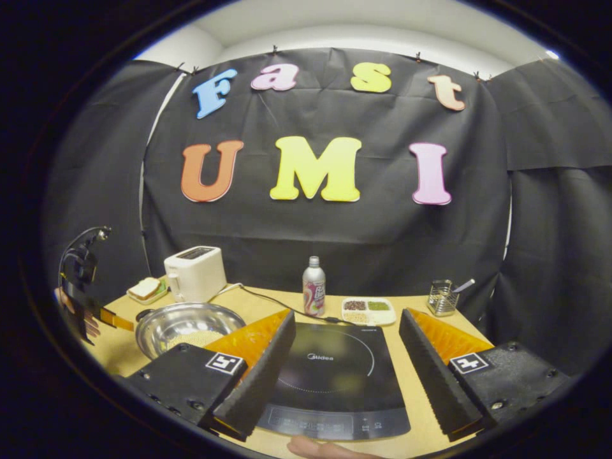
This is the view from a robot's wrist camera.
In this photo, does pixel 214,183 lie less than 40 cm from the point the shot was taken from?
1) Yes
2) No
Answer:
2
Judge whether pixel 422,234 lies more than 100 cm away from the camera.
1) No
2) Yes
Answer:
1
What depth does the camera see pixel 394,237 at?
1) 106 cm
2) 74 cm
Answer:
2
